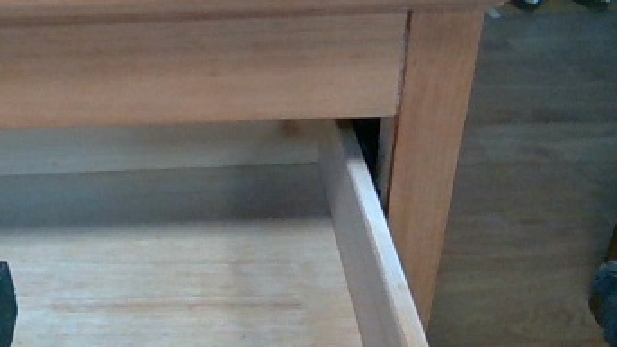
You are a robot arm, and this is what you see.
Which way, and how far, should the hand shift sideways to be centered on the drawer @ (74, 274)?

left: 10.7 cm

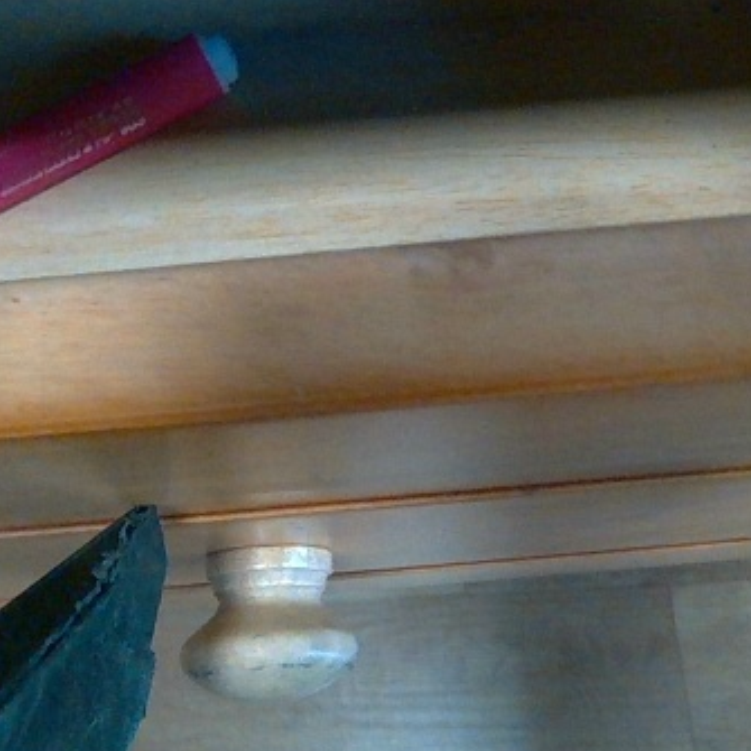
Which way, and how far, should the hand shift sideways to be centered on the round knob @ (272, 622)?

left: 2.9 cm

